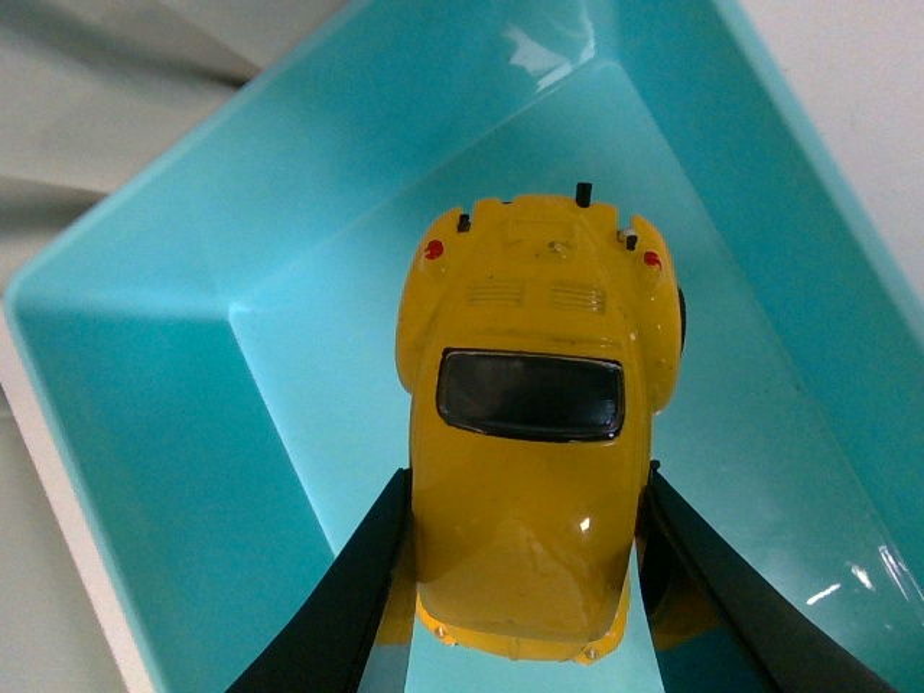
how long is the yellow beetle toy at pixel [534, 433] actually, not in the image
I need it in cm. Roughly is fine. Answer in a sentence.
Judging from the image, the yellow beetle toy at pixel [534, 433] is about 7 centimeters long.

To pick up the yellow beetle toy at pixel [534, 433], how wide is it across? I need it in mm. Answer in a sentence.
Side to side, the width of the yellow beetle toy at pixel [534, 433] is about 35 millimeters.

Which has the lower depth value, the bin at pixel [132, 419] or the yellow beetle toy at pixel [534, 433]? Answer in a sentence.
Out of the bin at pixel [132, 419] and the yellow beetle toy at pixel [534, 433], closest to the camera is the yellow beetle toy.

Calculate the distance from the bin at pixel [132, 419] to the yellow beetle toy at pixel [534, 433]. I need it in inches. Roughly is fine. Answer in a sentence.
Going straight from the bin at pixel [132, 419] to the yellow beetle toy at pixel [534, 433] covers 8 inches.

